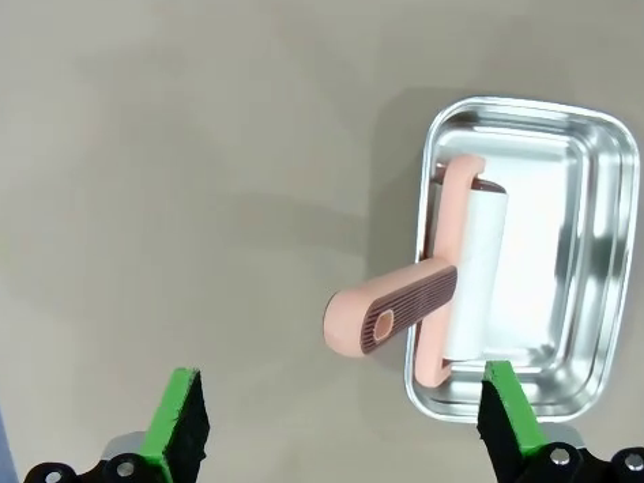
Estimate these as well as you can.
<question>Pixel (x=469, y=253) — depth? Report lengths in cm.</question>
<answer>26.0</answer>
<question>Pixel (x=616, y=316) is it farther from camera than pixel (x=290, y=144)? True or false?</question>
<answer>false</answer>
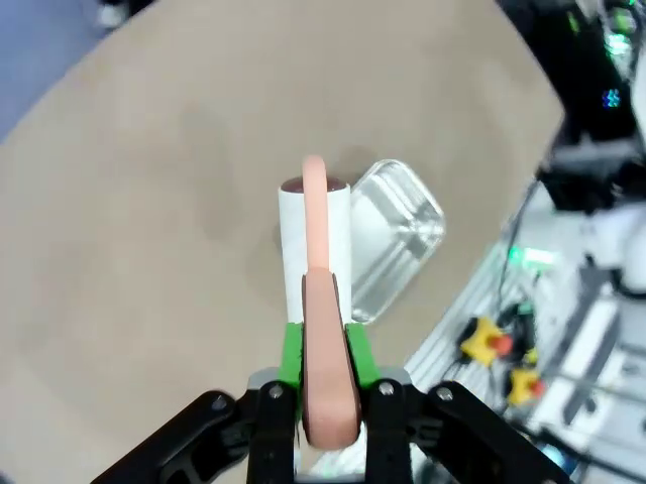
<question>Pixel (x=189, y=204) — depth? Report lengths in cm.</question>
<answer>39.3</answer>
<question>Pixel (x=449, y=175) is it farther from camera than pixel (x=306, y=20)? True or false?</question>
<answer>true</answer>
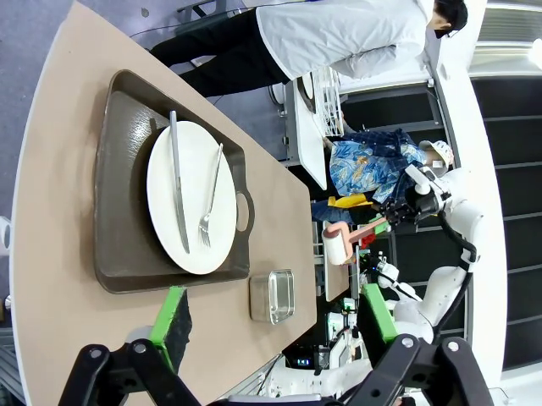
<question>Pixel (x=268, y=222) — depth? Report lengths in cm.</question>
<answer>84.1</answer>
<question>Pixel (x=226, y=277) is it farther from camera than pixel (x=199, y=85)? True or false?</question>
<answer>false</answer>
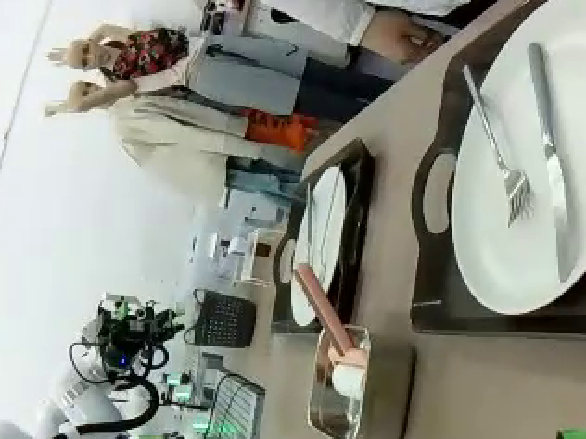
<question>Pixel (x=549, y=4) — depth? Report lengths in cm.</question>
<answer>51.0</answer>
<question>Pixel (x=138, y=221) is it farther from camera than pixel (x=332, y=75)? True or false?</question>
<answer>true</answer>
